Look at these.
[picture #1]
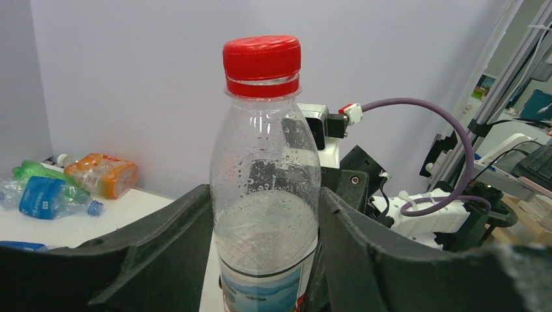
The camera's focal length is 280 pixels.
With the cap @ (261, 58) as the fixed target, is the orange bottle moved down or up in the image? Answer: up
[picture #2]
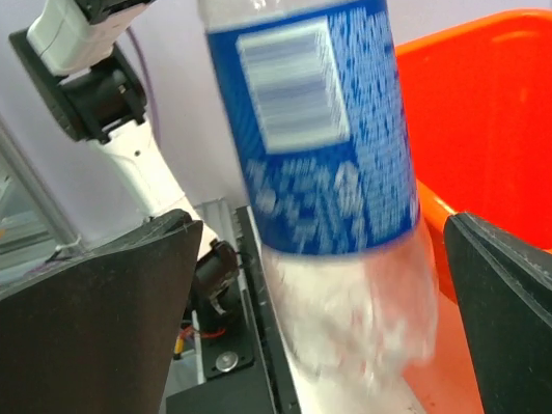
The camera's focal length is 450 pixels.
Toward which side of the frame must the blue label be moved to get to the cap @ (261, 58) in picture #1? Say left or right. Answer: right
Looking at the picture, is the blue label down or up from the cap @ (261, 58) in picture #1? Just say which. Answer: down
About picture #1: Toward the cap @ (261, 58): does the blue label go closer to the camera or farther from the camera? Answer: closer
